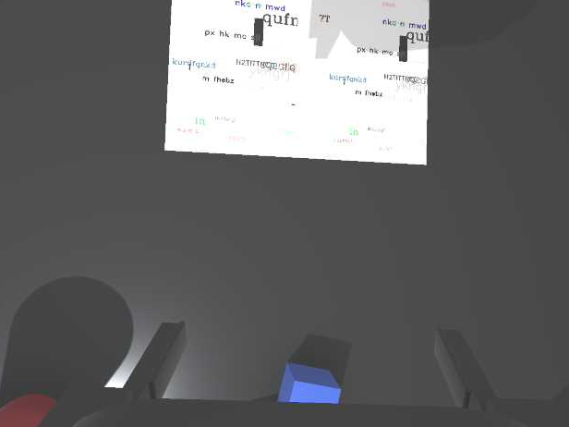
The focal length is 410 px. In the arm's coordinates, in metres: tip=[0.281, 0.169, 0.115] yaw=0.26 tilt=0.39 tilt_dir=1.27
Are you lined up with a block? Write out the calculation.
Block: pixel (308, 385)
Spot straight below the gripper: (260, 260)
Gap right in the picture ≈ 0.033 m
Gap up in the picture ≈ -0.081 m
Picture right, in the arm's axes = (cos(yaw), sin(yaw)) = (cos(0.26), sin(0.26)) = (0.966, 0.257)
Picture up, in the arm's axes = (-sin(yaw), cos(yaw)) = (-0.257, 0.966)
Move = gap right × picture right + gap up × picture up = 0.033 × (0.966, 0.257) + (-0.081) × (-0.257, 0.966) = (0.053, -0.070) m
Target = tip + move = (0.281, 0.169) + (0.053, -0.070) = (0.334, 0.099) m
Length of the move = √(0.053² + (-0.070)²) = 0.088 m
Lined up (within 0.02 m)? 0.088 ≥ 0.02, so no
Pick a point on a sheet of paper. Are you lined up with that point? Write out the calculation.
Sheet of paper: pixel (300, 48)
Spot straight below the gripper: (260, 260)
Gap right in the picture ≈ 0.027 m
Gap up in the picture ≈ 0.169 m
Picture right, in the arm's axes = (cos(yaw), sin(yaw)) = (cos(0.26), sin(0.26)) = (0.966, 0.257)
Picture up, in the arm's axes = (-sin(yaw), cos(yaw)) = (-0.257, 0.966)
Move = gap right × picture right + gap up × picture up = 0.027 × (0.966, 0.257) + 0.169 × (-0.257, 0.966) = (-0.017, 0.170) m
Target = tip + move = (0.281, 0.169) + (-0.017, 0.170) = (0.264, 0.339) m
Length of the move = √((-0.017)² + 0.170²) = 0.171 m
Lined up (within 0.02 m)? 0.171 ≥ 0.02, so no
